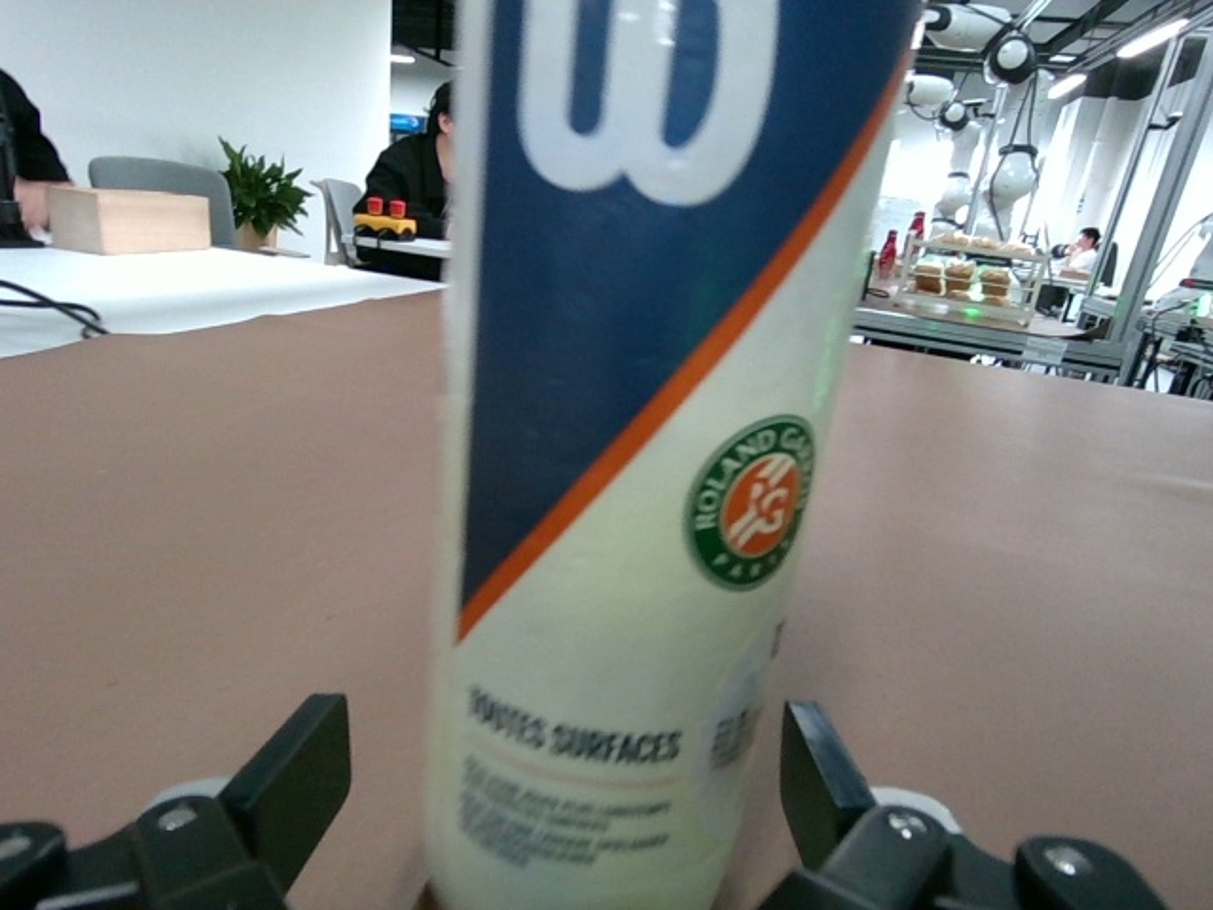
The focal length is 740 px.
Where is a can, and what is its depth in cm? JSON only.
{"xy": [671, 162], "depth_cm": 9.2}
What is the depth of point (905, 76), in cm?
10.3
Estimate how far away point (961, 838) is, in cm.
10.4
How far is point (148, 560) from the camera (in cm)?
30.2
